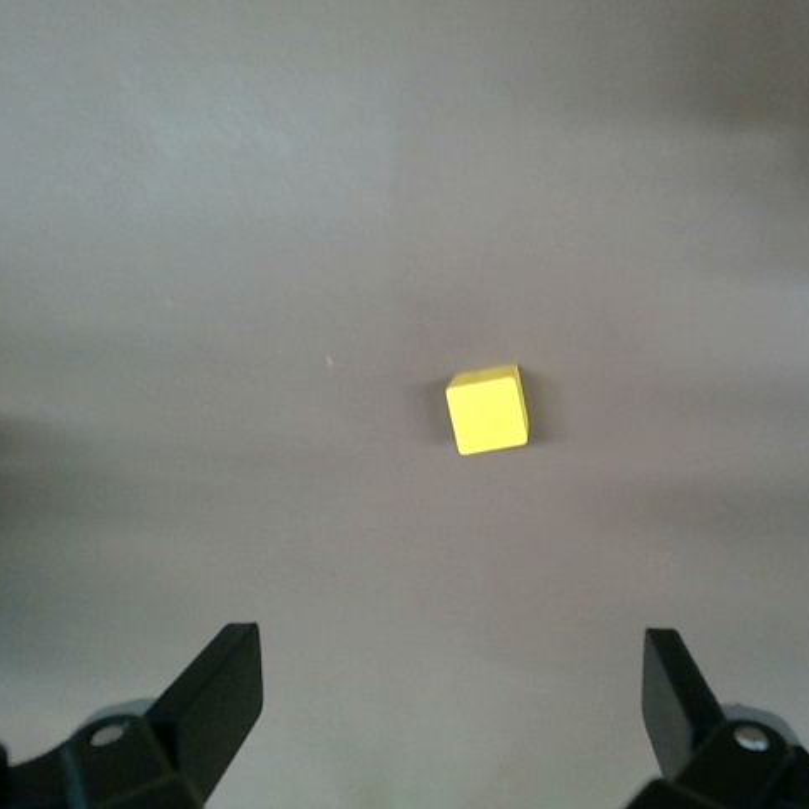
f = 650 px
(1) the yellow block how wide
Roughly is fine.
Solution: 53 mm
